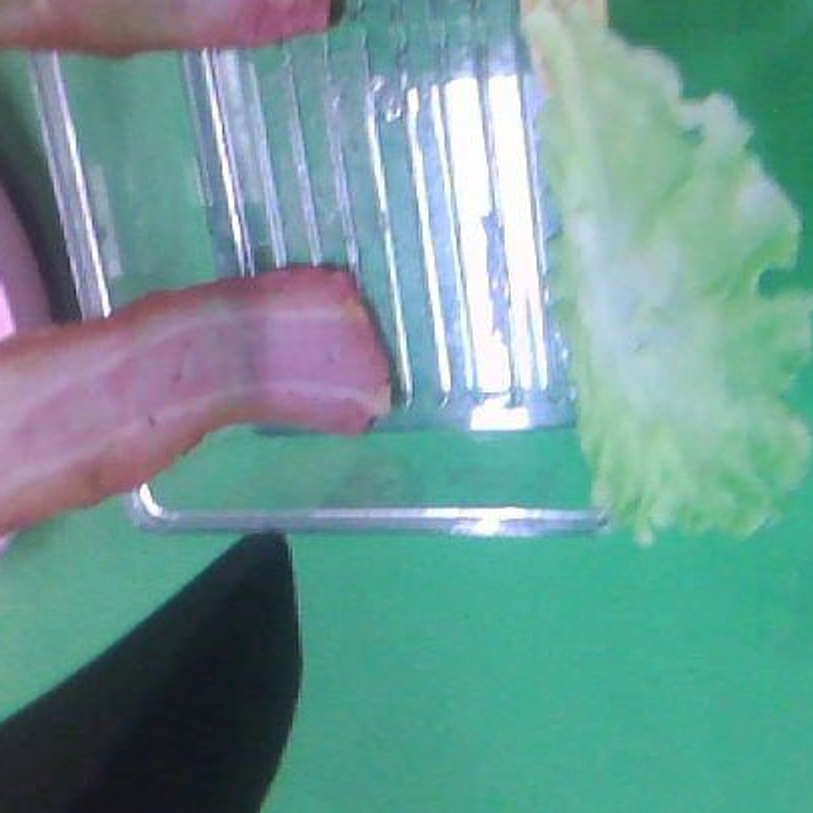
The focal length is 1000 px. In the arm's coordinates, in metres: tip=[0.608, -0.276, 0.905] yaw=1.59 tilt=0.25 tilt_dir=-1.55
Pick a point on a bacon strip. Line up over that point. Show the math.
Bacon strip: pixel (57, 419)
Going straight down, the gripper lands at: (643, 346)
Gap right in the image ≈ -0.136 m
Gap up in the image ≈ -0.032 m
Image right, in the arm's axes = (cos(yaw), sin(yaw)) = (cos(1.59), sin(1.59)) = (-0.019, 1.000)
Image up, in the arm's axes = (-sin(yaw), cos(yaw)) = (-1.000, -0.019)
Move = gap right × image right + gap up × image up = -0.136 × (-0.019, 1.000) + (-0.032) × (-1.000, -0.019) = (0.035, -0.135) m
Target = tip + move = (0.608, -0.276) + (0.035, -0.135) = (0.643, -0.411) m
Length of the move = √(0.035² + (-0.135)²) = 0.139 m
Lined up before moving (within 0.02 m)? 0.139 ≥ 0.02, so no
